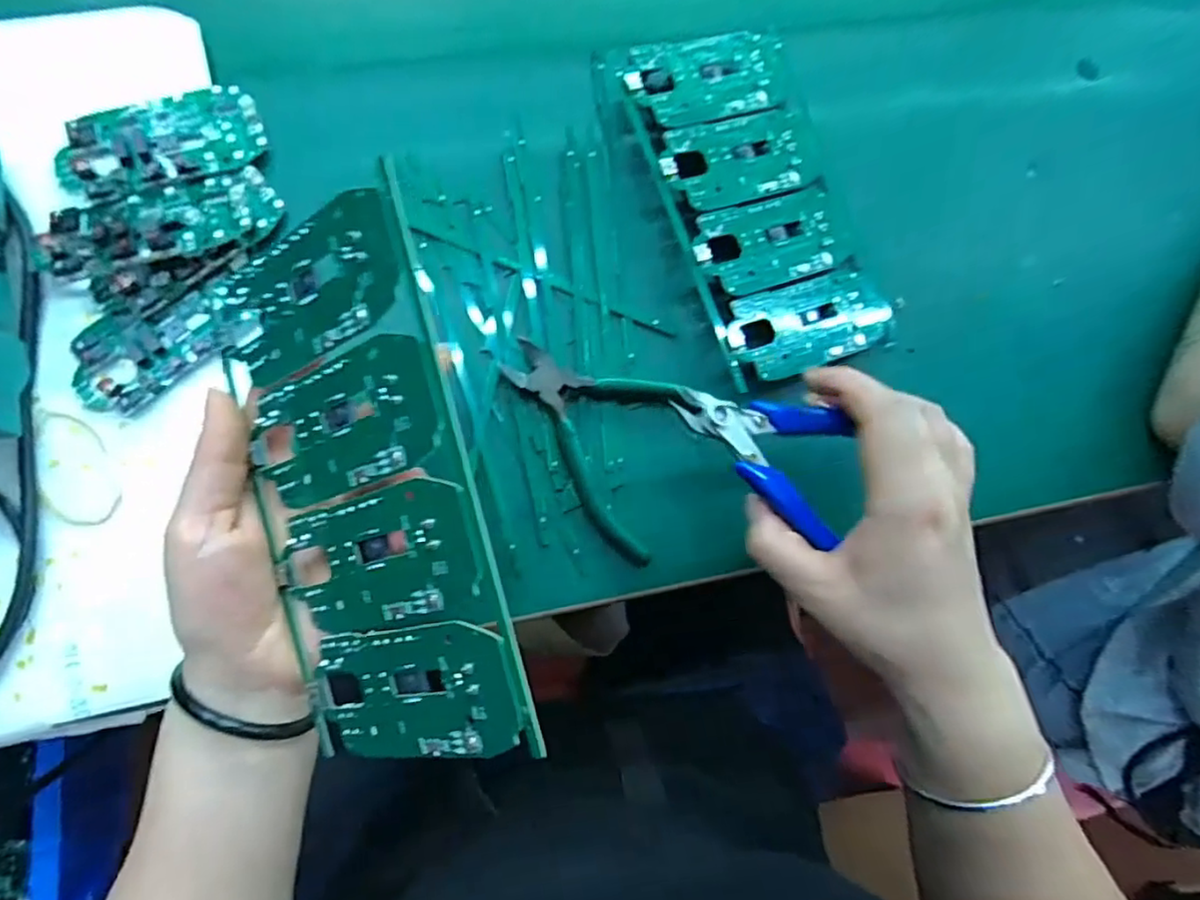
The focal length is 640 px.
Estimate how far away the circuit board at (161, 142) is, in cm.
31.3
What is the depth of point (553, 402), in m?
0.32
